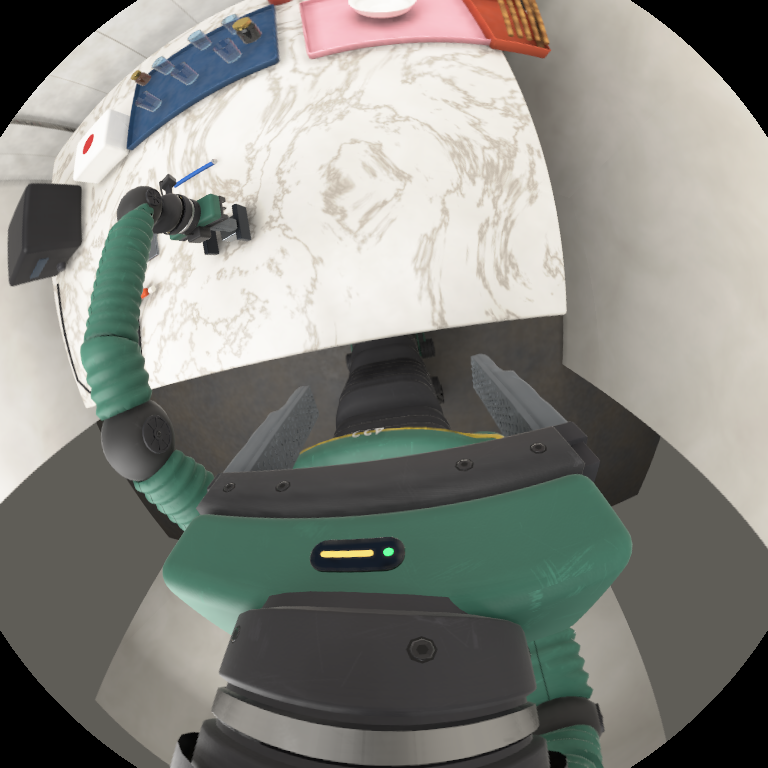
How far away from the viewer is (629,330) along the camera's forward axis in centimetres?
83.0

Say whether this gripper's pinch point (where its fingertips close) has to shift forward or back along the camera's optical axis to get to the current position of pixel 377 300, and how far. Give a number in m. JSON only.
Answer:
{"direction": "forward", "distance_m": 0.413}

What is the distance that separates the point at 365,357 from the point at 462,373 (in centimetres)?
80.9

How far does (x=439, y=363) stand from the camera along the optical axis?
1533mm

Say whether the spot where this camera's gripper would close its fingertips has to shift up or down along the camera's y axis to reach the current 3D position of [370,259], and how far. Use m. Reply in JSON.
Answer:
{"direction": "up", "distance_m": 0.276}

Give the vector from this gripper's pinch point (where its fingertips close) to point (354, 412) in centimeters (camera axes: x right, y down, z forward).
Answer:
(-8.5, 7.5, 55.2)

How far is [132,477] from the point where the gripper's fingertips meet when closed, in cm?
28.0

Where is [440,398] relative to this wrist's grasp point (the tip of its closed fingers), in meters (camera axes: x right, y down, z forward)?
(0.305, 0.078, 1.304)

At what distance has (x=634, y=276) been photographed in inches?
28.26

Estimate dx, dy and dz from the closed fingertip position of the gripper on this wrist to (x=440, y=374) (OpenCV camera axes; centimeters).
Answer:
(32.0, -5.7, 137.2)

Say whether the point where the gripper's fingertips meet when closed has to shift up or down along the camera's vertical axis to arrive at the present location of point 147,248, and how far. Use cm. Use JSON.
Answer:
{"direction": "up", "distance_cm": 17.3}

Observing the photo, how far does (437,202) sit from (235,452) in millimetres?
2063

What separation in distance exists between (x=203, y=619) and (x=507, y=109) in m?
2.628

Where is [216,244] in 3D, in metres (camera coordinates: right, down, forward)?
(-0.413, -0.344, 0.530)

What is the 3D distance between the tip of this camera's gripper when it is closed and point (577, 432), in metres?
0.126

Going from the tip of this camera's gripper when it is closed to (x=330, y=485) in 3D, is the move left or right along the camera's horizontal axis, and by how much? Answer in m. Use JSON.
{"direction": "left", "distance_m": 0.019}

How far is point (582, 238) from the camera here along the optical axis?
98.5 centimetres

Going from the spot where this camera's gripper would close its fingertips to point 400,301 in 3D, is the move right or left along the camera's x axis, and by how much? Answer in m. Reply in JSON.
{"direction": "right", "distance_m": 0.032}

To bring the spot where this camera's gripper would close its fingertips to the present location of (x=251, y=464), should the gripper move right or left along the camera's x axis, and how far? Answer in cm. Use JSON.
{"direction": "left", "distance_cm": 6.2}

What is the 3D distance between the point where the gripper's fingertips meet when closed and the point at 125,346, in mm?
266
